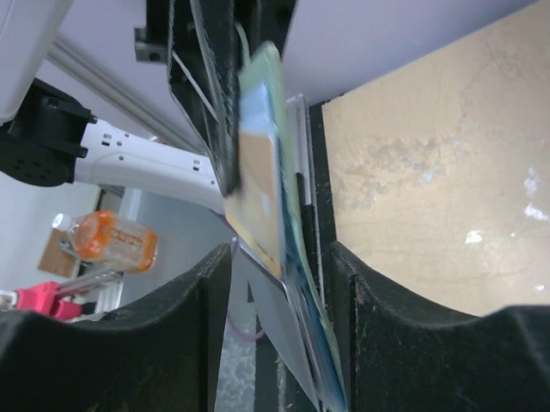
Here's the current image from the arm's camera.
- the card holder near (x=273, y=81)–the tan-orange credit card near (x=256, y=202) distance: 0.047m
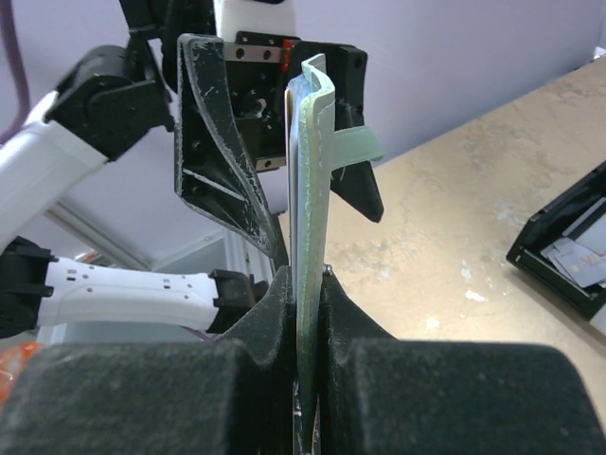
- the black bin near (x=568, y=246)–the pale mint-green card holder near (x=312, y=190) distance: 0.533m
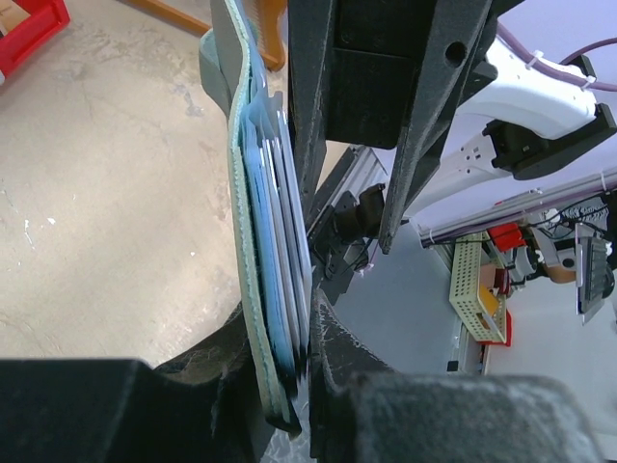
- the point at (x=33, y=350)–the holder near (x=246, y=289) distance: 0.377m
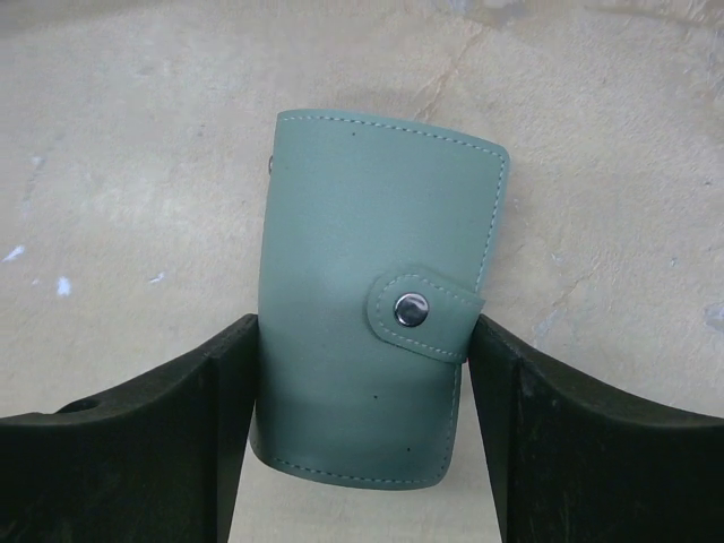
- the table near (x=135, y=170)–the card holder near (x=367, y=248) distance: 0.104m
